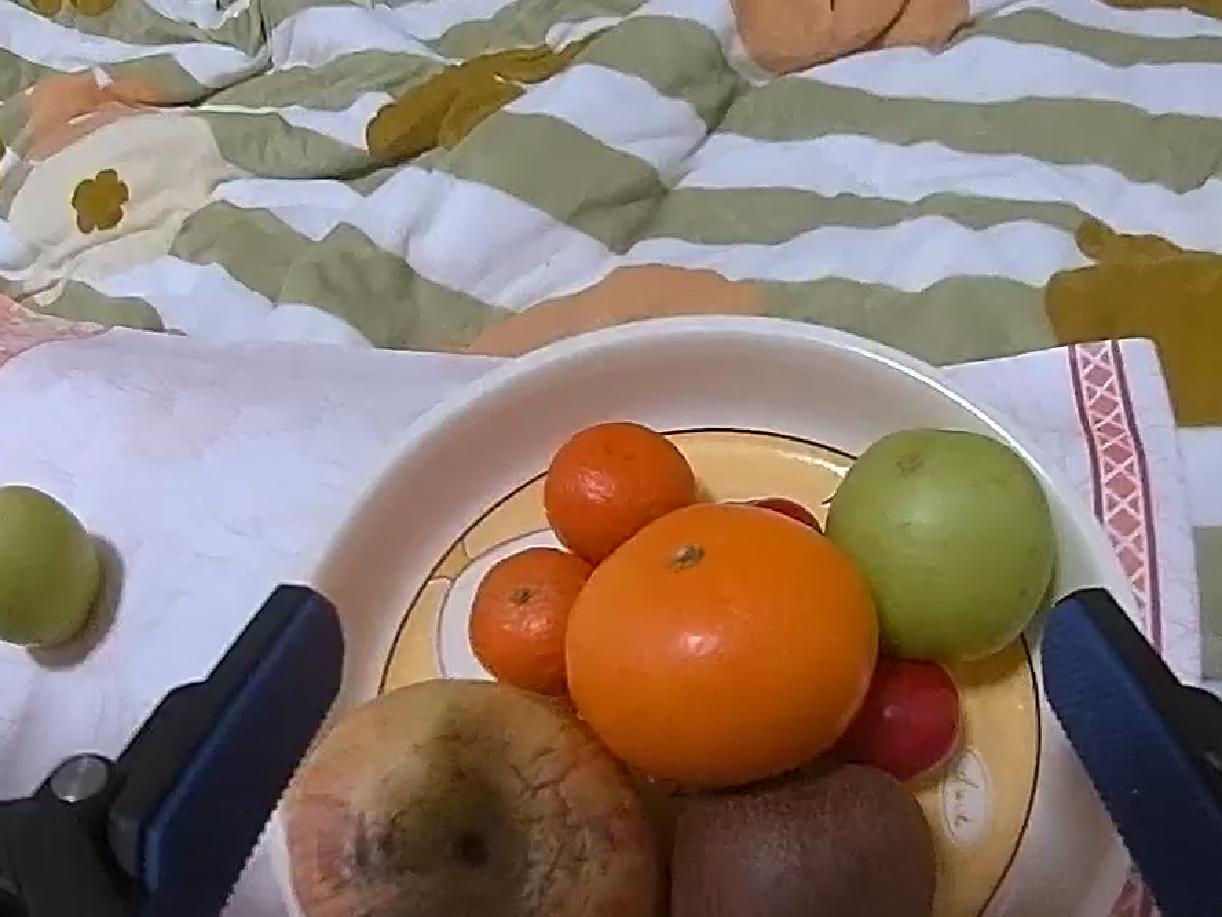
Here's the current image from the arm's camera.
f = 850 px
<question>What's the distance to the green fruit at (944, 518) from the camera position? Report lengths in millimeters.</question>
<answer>160 millimeters, roughly.</answer>
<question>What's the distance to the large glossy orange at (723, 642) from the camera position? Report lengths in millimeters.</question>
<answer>137 millimeters, roughly.</answer>
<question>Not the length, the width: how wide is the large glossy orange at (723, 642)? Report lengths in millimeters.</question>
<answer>About 56 millimeters.</answer>
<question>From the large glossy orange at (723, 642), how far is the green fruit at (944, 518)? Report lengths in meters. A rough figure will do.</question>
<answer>Somewhere around 0.05 meters.</answer>
